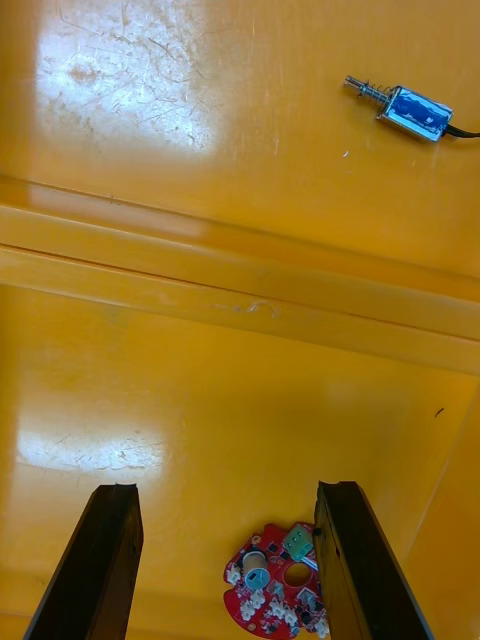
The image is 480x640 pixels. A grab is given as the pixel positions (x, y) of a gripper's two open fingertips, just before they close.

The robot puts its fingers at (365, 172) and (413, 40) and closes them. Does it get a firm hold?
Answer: Yes

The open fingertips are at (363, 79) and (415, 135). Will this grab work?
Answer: No

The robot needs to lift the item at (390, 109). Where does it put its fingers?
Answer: [[371, 144], [409, 68]]

